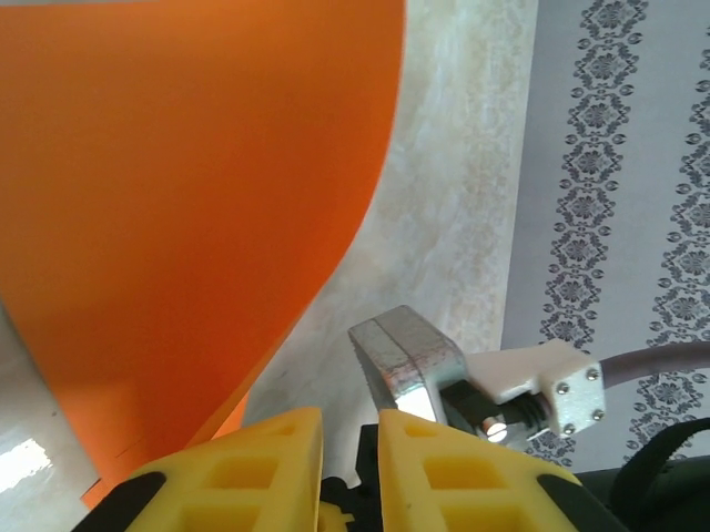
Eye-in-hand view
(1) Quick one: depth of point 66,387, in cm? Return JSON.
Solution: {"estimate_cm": 9.7}
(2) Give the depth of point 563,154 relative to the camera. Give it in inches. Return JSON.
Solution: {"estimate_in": 23.2}
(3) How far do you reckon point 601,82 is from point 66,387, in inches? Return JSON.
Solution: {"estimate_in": 25.8}
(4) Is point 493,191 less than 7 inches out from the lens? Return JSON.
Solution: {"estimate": false}
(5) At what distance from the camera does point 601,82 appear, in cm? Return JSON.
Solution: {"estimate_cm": 55.3}
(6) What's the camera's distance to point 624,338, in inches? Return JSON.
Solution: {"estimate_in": 23.4}
